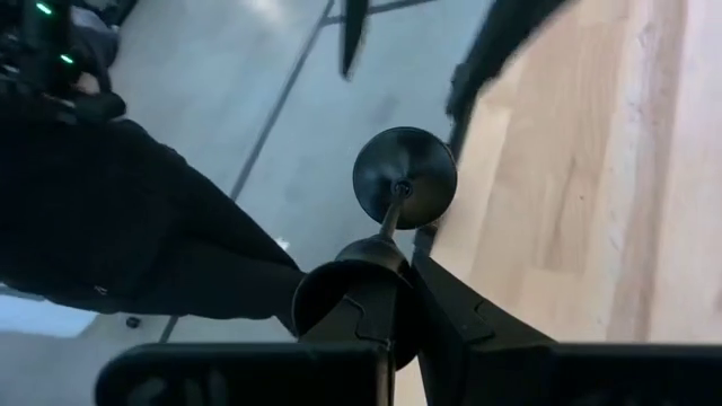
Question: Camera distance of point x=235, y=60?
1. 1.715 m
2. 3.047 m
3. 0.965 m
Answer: 2. 3.047 m

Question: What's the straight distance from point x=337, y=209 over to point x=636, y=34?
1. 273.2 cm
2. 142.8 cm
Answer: 2. 142.8 cm

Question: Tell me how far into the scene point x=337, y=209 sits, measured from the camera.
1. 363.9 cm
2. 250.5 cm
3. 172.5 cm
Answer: 3. 172.5 cm

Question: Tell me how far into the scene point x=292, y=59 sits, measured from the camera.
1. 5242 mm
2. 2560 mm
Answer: 2. 2560 mm

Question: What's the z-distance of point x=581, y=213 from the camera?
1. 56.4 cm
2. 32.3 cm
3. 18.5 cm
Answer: 2. 32.3 cm

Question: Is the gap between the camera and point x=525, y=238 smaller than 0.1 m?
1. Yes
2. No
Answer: 2. No

